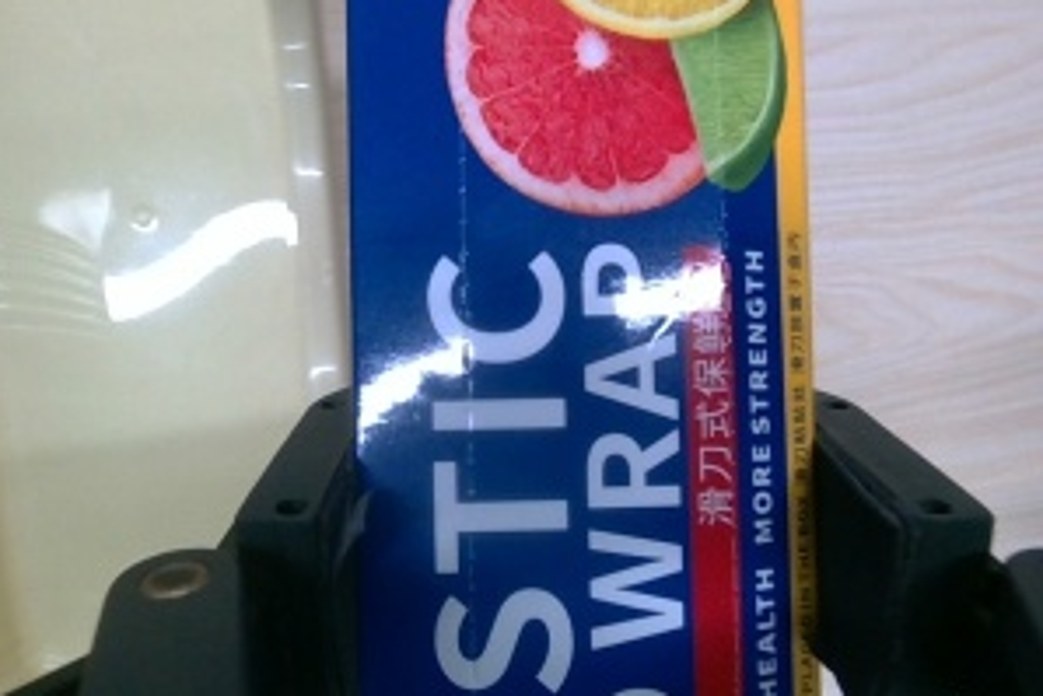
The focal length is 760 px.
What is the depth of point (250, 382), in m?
0.324
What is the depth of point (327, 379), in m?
0.329
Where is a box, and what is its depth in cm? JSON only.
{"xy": [579, 229], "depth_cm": 8.4}
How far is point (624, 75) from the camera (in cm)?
8.5
